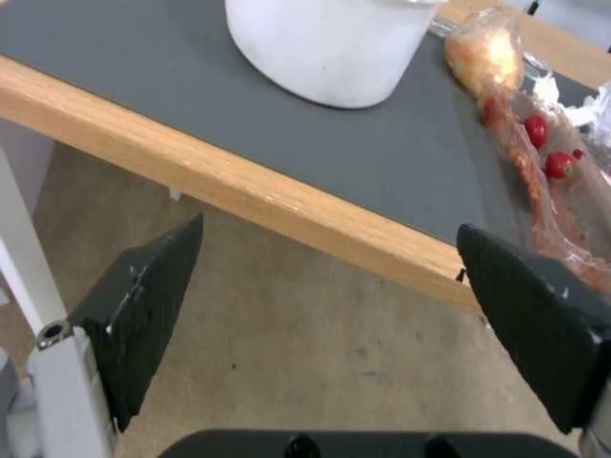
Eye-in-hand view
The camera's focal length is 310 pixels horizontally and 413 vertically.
depth at point <583, 201> = 30.5 cm
point <377, 263> distance to camera = 23.9 cm
point <335, 186> or point <189, 233> in front = point <189, 233>
less depth (point <544, 315> vs point <403, 388>) = point <544, 315>
